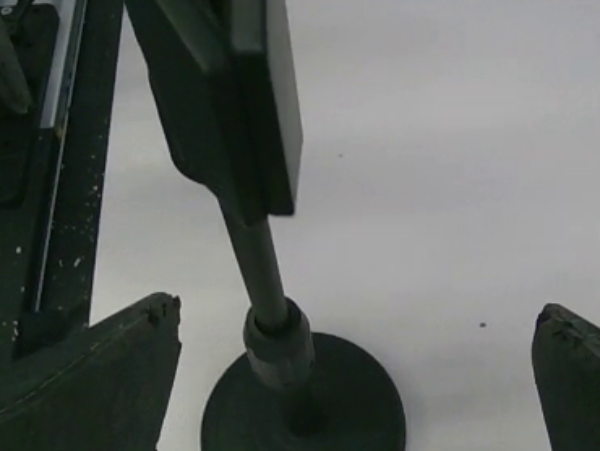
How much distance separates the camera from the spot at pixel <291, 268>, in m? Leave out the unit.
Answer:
0.399
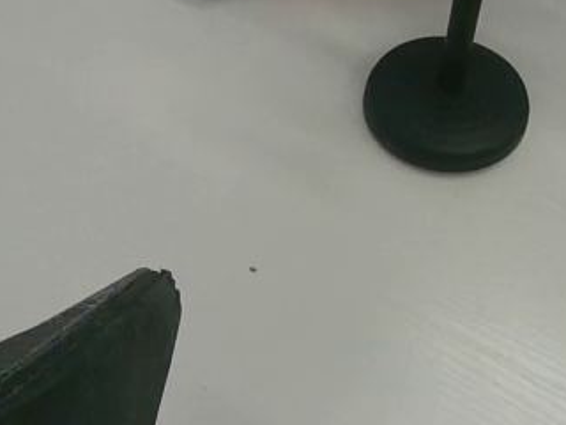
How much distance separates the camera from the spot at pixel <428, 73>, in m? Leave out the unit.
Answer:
0.447
